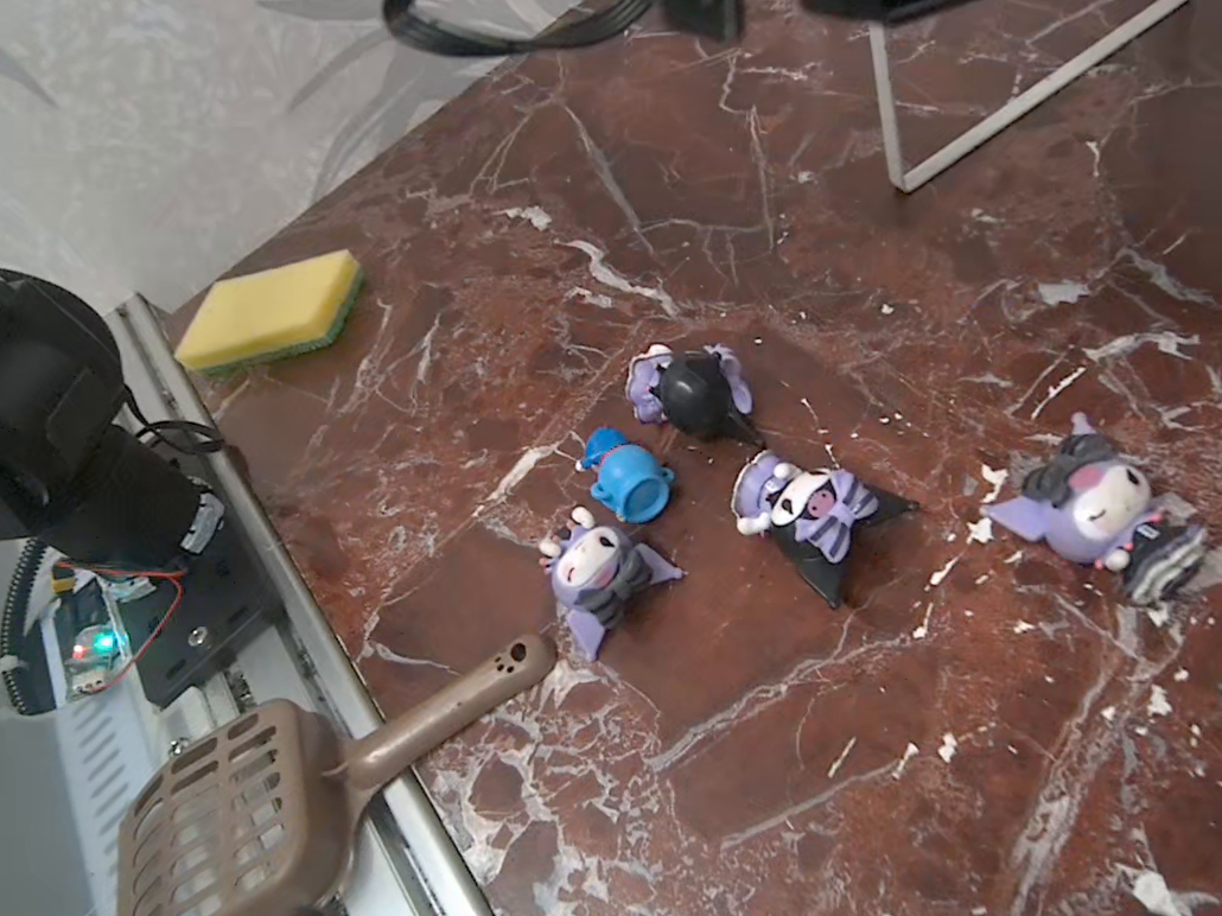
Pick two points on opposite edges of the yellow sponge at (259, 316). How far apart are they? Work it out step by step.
Physical span ≈ 12.7 cm
Endpoints: (184, 336), (357, 292)
Apparent span = √((357 − 184)² + (336 − 292)²) = 179 px
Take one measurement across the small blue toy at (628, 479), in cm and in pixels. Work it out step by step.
Physical span ≈ 4.6 cm
Endpoints: (586, 443), (662, 509)
Apparent span = √((662 − 586)² + (509 − 443)²) = 101 px
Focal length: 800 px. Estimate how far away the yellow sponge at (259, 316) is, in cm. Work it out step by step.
Depth = focal length × physical span / apparent span = 800 × 12.7 / 179 = 56.8 cm
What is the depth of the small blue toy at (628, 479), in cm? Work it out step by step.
Depth = focal length × physical span / apparent span = 800 × 4.6 / 101 = 36.4 cm
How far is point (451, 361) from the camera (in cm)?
47.8
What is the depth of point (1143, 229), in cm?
37.0
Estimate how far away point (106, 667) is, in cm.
40.9
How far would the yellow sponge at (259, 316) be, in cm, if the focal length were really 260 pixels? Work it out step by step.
Depth = focal length × physical span / apparent span = 260 × 12.7 / 179 = 18.4 cm
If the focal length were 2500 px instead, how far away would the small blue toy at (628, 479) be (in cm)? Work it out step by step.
Depth = focal length × physical span / apparent span = 2500 × 4.6 / 101 = 113.9 cm
